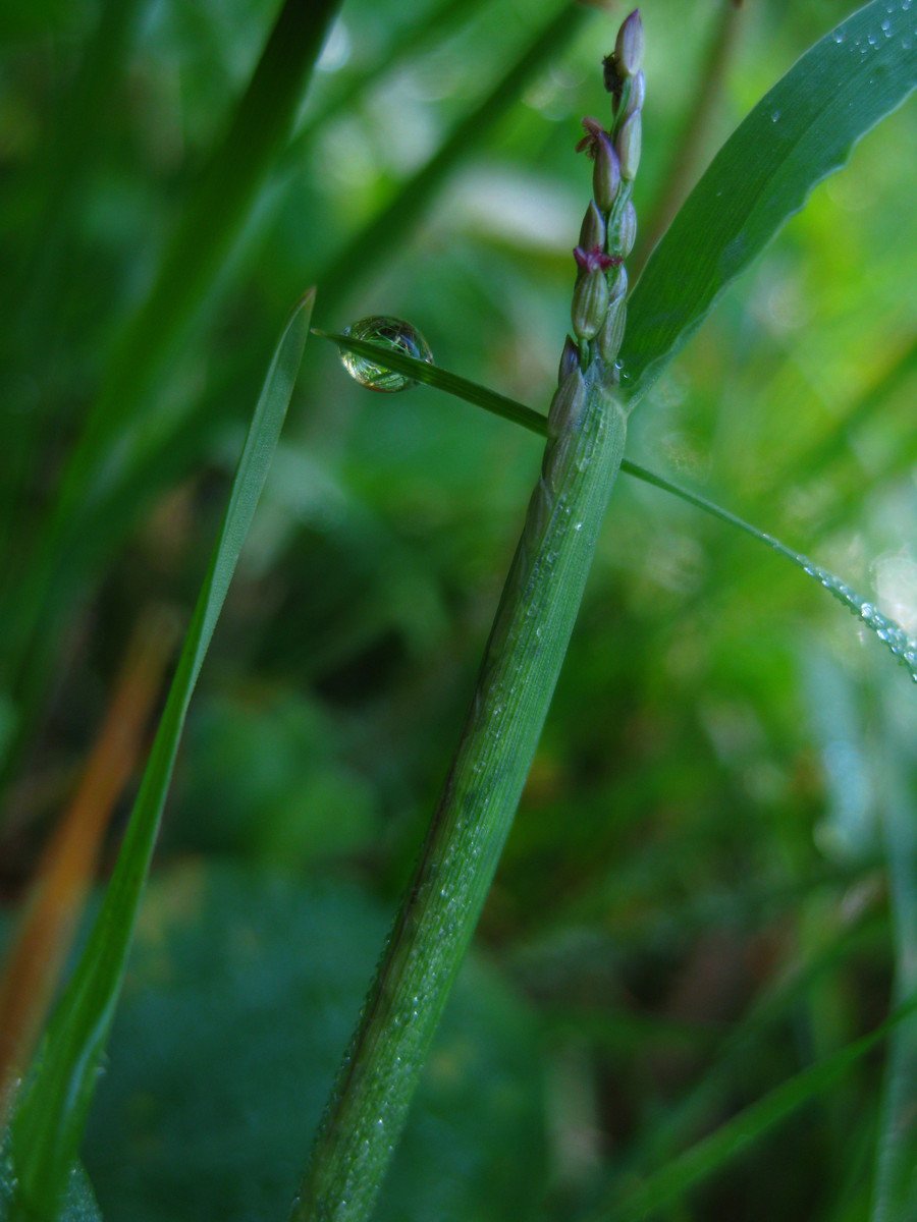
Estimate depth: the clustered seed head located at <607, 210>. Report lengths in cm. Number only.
5.3

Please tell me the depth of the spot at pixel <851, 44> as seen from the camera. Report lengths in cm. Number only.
5.9

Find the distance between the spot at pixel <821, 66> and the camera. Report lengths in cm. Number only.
5.8

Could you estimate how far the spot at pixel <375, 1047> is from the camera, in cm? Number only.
5.4

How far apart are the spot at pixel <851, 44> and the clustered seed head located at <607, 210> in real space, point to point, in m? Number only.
0.015

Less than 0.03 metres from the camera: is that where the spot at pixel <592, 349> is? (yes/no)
No.

